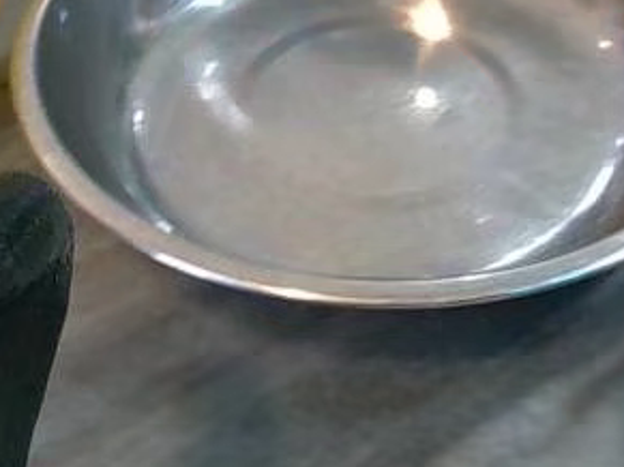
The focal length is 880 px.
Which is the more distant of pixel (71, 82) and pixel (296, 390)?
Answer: pixel (71, 82)
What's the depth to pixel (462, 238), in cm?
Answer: 18.7 cm
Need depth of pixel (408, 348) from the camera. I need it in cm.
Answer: 17.1 cm
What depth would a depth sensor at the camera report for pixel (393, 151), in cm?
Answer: 20.5 cm
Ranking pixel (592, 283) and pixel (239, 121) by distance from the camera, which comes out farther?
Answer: pixel (239, 121)
